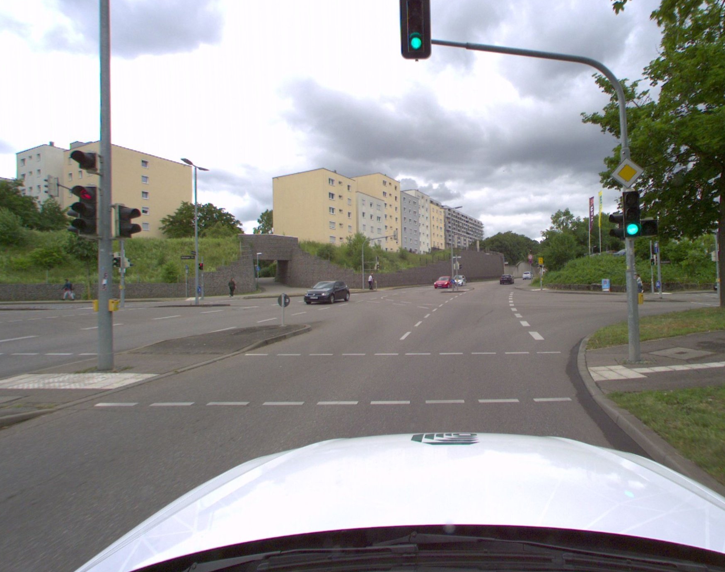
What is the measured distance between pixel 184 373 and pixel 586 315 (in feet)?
46.8

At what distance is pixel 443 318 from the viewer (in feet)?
52.3

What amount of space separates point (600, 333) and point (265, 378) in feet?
26.2

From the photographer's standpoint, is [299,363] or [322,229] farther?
[322,229]

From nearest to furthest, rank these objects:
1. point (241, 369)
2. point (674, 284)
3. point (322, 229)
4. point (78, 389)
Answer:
point (78, 389), point (241, 369), point (674, 284), point (322, 229)

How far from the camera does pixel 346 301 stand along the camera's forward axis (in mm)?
28729

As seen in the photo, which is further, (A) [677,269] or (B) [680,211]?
(A) [677,269]

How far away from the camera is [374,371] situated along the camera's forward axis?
7137 millimetres

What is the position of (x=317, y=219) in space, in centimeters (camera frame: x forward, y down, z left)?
(7435, -1172, 732)

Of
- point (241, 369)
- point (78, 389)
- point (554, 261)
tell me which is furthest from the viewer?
point (554, 261)

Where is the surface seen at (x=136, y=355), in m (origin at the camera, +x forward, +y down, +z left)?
(9.55, 1.44, 4.61)

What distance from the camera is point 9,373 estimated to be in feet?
26.7

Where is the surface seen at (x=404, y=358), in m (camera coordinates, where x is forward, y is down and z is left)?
(8.07, 1.43, -0.90)

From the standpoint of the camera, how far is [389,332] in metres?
12.2

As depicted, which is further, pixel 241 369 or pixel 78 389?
pixel 241 369

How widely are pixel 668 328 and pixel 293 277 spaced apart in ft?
147

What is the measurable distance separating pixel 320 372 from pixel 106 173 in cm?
513

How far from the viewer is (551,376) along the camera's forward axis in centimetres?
590

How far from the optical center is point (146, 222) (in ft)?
250

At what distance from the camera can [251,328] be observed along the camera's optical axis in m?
13.2

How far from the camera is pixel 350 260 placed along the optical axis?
54123 mm

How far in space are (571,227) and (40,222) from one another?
64.8 meters

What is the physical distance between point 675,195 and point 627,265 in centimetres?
2587
